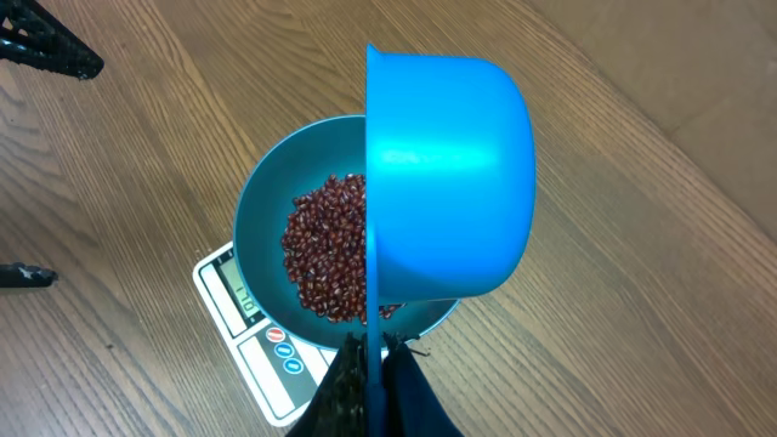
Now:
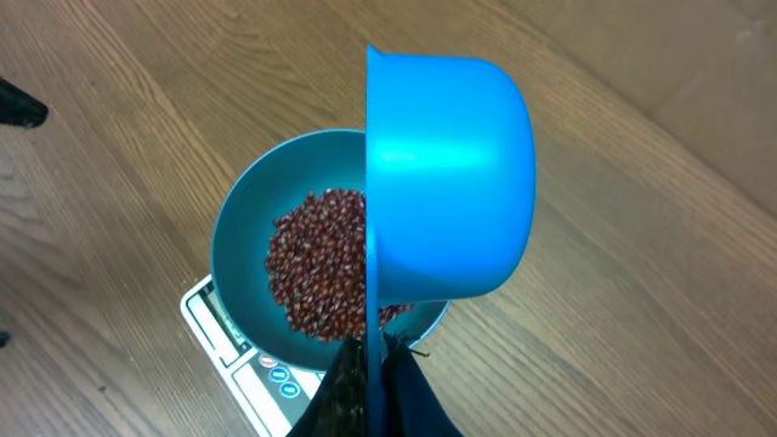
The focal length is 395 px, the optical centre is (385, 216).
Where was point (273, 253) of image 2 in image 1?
[291, 231]
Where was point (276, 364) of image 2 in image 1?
[282, 340]
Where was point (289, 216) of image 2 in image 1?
[309, 197]
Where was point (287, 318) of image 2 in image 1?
[299, 296]
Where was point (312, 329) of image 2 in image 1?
[322, 309]
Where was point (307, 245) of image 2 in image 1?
[325, 227]
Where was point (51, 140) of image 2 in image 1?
[78, 97]
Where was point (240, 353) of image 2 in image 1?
[248, 326]
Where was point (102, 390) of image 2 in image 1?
[109, 348]
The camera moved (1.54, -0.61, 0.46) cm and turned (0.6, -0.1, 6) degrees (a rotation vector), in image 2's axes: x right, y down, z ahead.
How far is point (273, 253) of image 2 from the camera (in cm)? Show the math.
In image 1: (291, 231)
Lens distortion: small
Corrected for the turn = (291, 231) rotated by (-0.6, 0.1, -6) degrees = (294, 245)
Disparity in x = 294 - 273 = 21 px
Pixels from centre = 294 - 385 = -91 px
Depth = (focal length × move right - pixels from centre × move ahead) / disparity = (395 × 1.54 - (-91) × 0.46) / 21 = (608.3 - (-41.86)) / 21 = 650.16 / 21 = 31.0 cm
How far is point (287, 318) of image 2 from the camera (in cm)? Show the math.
In image 1: (299, 296)
Lens distortion: small
Corrected for the turn = (299, 296) rotated by (-0.6, 0.1, -6) degrees = (309, 309)
Disparity in x = 309 - 287 = 22 px
Pixels from centre = 309 - 385 = -76 px
Depth = (focal length × move right - pixels from centre × move ahead) / disparity = (395 × 1.54 - (-76) × 0.46) / 22 = (608.3 - (-34.96)) / 22 = 643.26 / 22 = 29.2 cm
